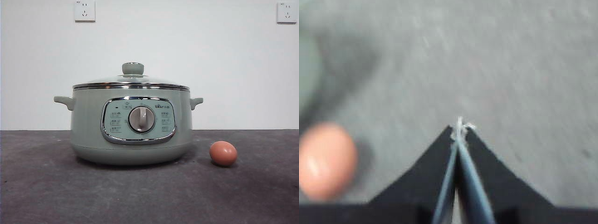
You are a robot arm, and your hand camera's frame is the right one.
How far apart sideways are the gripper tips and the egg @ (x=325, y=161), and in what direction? Left 10.0 cm.
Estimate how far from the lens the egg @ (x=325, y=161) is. 27.7 cm.
